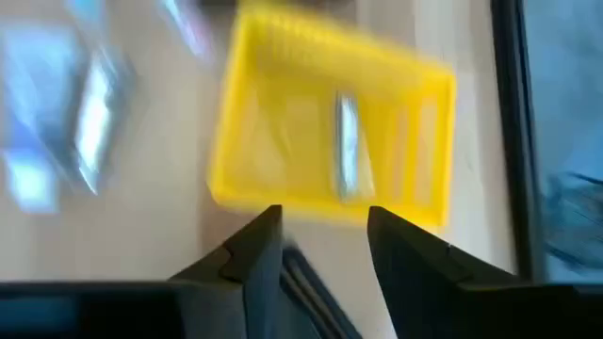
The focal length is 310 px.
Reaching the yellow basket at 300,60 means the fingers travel 0.4 in left, 2.0 in up and 5.0 in forward.
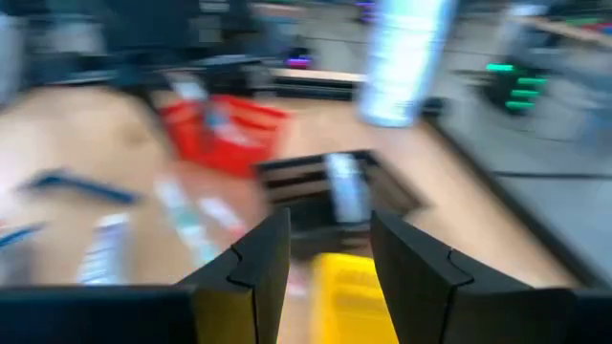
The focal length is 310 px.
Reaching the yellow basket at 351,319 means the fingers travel 1.1 in right, 5.8 in down and 3.9 in forward.
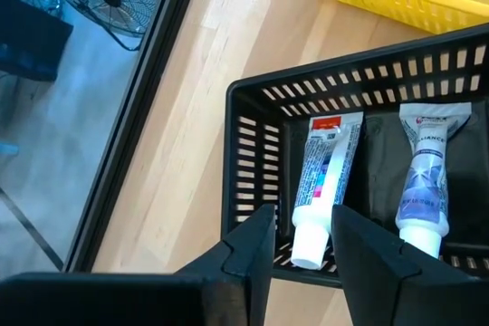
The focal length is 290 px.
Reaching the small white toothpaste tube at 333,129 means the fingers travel 1.1 in right, 0.5 in up and 3.6 in forward.
